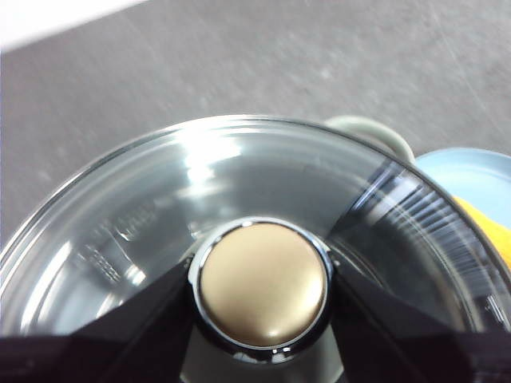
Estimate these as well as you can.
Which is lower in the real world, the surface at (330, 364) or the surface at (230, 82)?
The surface at (230, 82).
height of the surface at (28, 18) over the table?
Around 2.5 centimeters.
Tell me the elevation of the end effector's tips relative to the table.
Around 18.3 centimeters.
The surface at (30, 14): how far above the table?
Around 2.9 centimeters.
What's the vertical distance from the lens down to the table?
Around 31.0 centimeters.
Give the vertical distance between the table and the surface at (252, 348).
Around 21.2 centimeters.
